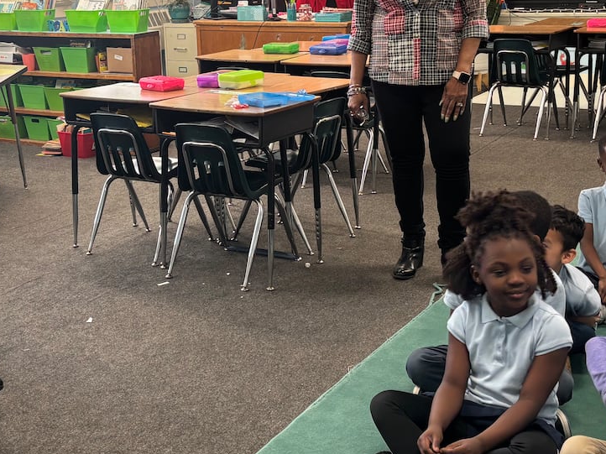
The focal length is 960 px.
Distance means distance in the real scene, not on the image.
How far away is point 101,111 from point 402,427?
2.77m

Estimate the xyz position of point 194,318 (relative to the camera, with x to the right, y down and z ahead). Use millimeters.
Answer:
(-433, 362, 3812)

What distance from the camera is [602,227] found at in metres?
3.49

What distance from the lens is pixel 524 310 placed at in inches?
91.8

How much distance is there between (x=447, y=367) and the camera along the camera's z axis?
7.79 feet

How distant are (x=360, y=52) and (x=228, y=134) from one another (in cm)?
65

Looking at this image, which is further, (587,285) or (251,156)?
(251,156)

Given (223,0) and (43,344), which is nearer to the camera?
(43,344)

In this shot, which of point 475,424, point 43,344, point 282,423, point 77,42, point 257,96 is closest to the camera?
point 475,424

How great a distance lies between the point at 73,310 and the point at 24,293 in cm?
35

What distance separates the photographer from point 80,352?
348cm

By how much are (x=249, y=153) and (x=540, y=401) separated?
280cm

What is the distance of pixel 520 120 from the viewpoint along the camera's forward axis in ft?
25.6

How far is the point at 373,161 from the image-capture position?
6068mm

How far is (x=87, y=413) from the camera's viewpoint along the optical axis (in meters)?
3.02

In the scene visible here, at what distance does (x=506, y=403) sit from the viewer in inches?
92.5

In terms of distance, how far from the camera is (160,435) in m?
2.87

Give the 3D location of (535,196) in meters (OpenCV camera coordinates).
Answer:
(0.70, -0.09, 2.97)

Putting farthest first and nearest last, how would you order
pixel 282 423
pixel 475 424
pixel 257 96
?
pixel 257 96 → pixel 282 423 → pixel 475 424

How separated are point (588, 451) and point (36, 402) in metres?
1.74

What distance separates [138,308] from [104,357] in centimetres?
50

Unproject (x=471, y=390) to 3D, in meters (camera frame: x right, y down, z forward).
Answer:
(0.41, 0.40, 2.40)
